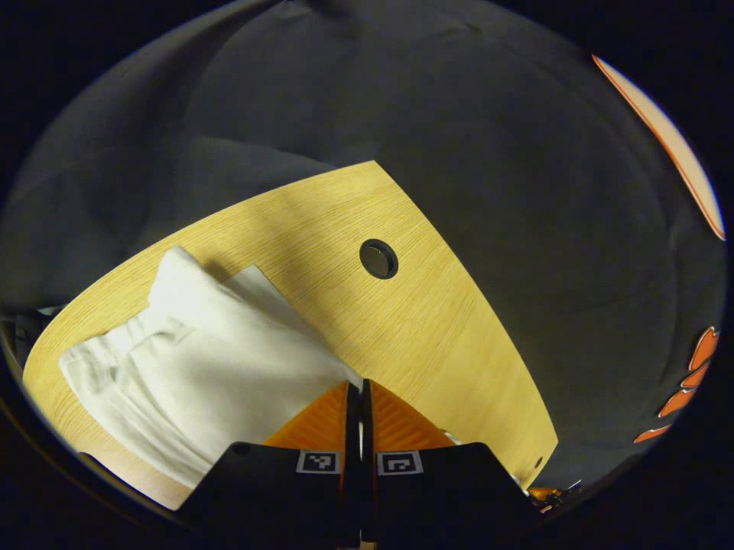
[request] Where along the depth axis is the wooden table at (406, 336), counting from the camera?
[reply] 30.9 cm.
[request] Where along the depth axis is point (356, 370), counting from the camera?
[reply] 25.0 cm.
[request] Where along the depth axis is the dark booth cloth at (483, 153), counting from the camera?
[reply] 25.8 cm.
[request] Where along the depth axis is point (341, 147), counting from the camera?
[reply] 36.3 cm.
